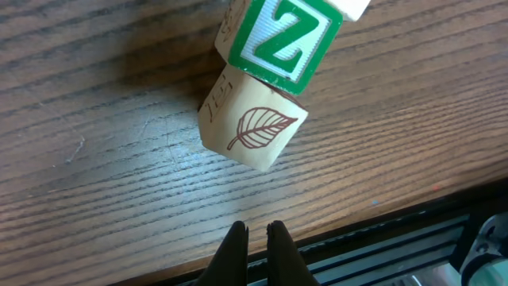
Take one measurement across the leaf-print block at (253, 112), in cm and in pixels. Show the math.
Actual size ≈ 3.1 cm
Endpoints: (230, 158), (267, 85)
Size in the image = √((267 - 230)² + (158 - 85)²) = 82 px
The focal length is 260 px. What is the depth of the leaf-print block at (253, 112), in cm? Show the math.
Depth = focal length · actual size / size in the image = 260 · 3.1 / 82 = 9.8 cm
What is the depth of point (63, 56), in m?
0.094
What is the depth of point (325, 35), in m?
0.084
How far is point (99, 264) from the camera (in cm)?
14.8
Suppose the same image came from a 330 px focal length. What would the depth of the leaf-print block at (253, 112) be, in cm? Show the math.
Depth = focal length · actual size / size in the image = 330 · 3.1 / 82 = 12.5 cm
